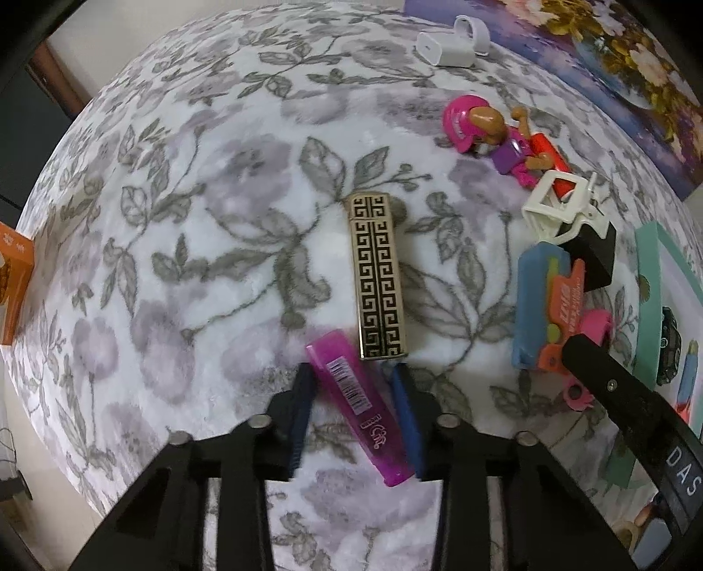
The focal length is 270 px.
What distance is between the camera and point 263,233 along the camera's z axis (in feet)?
0.45

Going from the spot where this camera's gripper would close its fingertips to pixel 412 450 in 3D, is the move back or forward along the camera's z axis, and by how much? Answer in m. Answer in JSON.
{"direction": "back", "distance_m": 0.054}

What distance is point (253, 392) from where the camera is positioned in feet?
0.40

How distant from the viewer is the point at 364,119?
0.498 ft

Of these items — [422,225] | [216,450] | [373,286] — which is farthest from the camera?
[422,225]

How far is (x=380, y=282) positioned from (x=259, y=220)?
0.248ft

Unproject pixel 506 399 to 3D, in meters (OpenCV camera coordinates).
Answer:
(0.085, 0.053, 0.121)

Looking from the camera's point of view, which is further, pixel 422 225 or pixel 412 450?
pixel 422 225

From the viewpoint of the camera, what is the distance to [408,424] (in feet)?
0.28

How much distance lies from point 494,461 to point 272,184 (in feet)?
0.55

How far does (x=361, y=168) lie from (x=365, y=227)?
49 millimetres

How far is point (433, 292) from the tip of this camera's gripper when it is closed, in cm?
5.8

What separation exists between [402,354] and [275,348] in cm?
6.0

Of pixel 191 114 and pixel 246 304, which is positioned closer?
pixel 246 304

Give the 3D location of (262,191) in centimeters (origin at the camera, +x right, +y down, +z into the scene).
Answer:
(-5.1, -6.4, 14.1)

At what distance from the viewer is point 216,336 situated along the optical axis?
12.7cm

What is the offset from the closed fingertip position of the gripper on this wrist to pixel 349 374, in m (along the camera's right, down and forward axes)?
(0.000, -0.003, -0.015)

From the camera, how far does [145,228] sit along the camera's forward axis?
139 millimetres

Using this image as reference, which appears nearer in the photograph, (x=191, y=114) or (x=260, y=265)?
(x=260, y=265)

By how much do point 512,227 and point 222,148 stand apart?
0.20 m

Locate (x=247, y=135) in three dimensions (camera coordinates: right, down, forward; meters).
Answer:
(-0.070, -0.113, 0.148)

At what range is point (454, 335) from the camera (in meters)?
0.13

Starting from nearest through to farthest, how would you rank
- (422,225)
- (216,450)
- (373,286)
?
(216,450)
(373,286)
(422,225)

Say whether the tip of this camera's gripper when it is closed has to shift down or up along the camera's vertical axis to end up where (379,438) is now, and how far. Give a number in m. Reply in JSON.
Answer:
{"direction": "down", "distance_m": 0.026}

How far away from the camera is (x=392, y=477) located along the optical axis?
0.344 feet

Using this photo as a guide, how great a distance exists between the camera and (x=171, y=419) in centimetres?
11.8

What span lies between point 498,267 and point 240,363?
147mm
